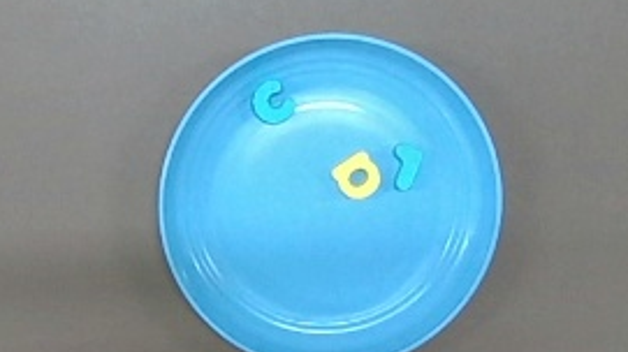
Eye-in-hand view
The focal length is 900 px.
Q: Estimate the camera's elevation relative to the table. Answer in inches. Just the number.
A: 21.0
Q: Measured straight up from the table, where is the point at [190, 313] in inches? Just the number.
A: 0.0
